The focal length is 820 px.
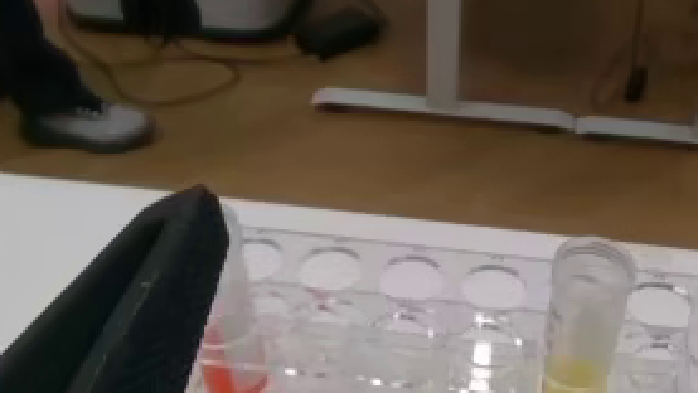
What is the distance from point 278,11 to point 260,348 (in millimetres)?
1886

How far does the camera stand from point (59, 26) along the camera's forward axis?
2270 mm

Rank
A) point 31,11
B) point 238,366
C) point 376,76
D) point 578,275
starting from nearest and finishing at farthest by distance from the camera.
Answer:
1. point 578,275
2. point 238,366
3. point 31,11
4. point 376,76

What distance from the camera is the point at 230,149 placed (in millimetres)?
1800

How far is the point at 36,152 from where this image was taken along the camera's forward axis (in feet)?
5.974

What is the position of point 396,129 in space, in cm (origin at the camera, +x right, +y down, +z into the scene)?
(11.2, -14.6, 183.2)

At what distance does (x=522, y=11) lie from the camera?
2.252 m

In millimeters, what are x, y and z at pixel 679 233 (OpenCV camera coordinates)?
(640, 69, 1510)

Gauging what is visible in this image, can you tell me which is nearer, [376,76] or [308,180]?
[308,180]

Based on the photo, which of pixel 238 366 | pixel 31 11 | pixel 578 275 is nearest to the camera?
pixel 578 275

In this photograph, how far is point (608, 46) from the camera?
6.856ft

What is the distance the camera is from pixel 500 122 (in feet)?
5.967

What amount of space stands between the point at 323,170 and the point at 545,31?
0.815m

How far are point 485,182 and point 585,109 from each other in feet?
1.255

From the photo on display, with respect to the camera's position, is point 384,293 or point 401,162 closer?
point 384,293

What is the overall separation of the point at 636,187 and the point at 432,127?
1.548 ft

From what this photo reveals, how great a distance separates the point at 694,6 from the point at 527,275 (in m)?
2.168

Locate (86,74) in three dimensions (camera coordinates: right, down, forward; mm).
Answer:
(-603, -283, 2069)

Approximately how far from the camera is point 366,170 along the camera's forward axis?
1.721 m

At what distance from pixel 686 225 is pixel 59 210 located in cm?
130.5

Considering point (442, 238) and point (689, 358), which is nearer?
point (689, 358)

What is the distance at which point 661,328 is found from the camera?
0.328 metres

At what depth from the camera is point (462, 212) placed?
1.595 m
